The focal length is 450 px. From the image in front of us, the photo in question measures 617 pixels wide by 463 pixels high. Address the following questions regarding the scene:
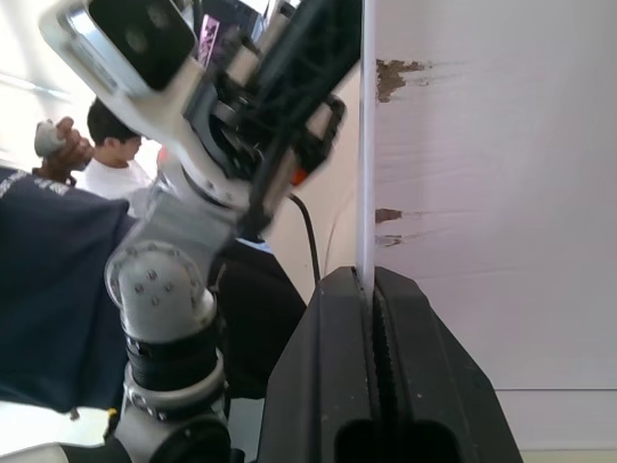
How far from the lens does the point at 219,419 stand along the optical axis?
302mm

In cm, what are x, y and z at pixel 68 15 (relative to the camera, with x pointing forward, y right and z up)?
(15.7, -8.2, 7.4)

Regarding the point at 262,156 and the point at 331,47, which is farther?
the point at 262,156

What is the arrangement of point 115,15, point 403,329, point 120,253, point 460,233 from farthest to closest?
point 120,253 → point 115,15 → point 460,233 → point 403,329

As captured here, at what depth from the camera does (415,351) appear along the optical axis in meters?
0.07

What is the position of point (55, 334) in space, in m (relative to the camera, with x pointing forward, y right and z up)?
(0.945, -0.530, -0.217)

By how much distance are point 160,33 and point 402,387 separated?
17.2 cm

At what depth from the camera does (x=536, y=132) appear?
0.11 m

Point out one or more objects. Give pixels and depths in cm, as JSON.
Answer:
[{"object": "person", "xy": [29, 253], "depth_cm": 97.6}]

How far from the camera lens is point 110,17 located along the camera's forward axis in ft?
0.54

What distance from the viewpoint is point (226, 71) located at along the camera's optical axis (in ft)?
0.55

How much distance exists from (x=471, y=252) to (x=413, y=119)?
0.04m

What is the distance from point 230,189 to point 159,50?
0.07 m

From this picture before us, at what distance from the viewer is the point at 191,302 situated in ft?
0.87

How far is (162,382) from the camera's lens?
0.28 m

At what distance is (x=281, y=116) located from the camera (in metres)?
0.17

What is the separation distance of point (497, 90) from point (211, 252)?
185mm
